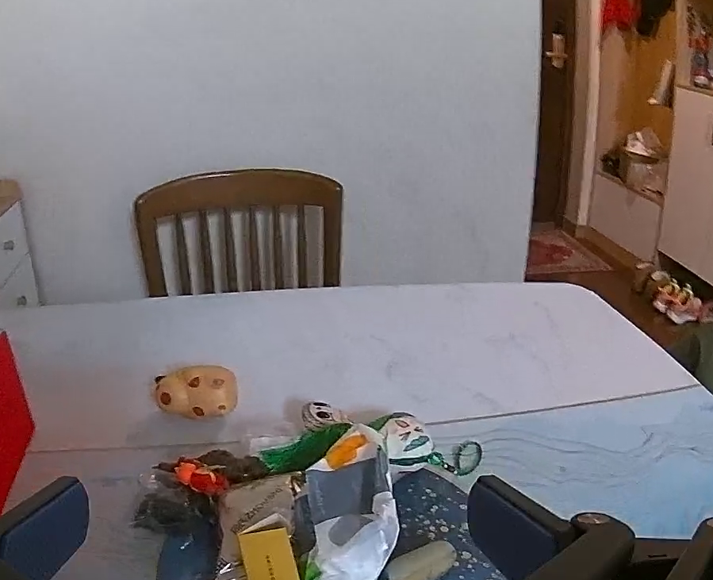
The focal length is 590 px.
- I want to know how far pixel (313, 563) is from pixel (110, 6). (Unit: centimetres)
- Roughly 123.6 cm
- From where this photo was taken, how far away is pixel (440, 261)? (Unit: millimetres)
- Roughly 1540 mm
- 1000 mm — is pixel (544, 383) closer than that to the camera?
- Yes
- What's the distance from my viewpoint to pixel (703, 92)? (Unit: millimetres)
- Roughly 2139 mm
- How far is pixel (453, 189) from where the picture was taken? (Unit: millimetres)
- Roughly 1467 mm
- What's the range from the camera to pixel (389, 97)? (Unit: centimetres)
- Roughly 134.3 cm
